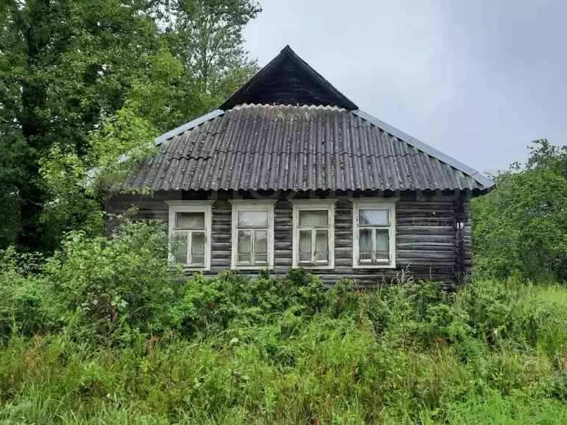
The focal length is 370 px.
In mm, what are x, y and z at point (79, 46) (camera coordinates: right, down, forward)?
(-7163, -5879, 13793)

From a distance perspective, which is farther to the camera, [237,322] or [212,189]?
[212,189]

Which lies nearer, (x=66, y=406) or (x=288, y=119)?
(x=66, y=406)

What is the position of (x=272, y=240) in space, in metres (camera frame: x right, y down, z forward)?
(-0.24, 0.67, 9.06)

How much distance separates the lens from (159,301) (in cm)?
580

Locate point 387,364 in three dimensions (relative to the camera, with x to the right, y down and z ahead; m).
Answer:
(1.21, 1.76, 4.25)

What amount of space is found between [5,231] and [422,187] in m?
14.5

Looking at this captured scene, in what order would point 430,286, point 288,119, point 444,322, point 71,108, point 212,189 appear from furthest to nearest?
point 71,108 > point 288,119 > point 212,189 > point 430,286 > point 444,322

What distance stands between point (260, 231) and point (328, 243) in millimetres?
1654

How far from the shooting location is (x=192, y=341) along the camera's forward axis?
5.33 metres

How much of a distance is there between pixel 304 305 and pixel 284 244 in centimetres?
264

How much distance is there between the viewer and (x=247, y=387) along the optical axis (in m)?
3.99

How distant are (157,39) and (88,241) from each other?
12.5 metres

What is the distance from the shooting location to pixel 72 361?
432 centimetres

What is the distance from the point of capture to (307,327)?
5.79 m

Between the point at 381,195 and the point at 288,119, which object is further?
the point at 288,119

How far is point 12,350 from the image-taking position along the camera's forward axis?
4584 mm

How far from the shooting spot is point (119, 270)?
555 cm

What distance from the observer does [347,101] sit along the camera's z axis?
1127 cm

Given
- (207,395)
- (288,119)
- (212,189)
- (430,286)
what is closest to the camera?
(207,395)

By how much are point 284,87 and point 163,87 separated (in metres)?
4.62

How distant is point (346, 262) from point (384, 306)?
2773mm

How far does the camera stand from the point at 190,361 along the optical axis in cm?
444
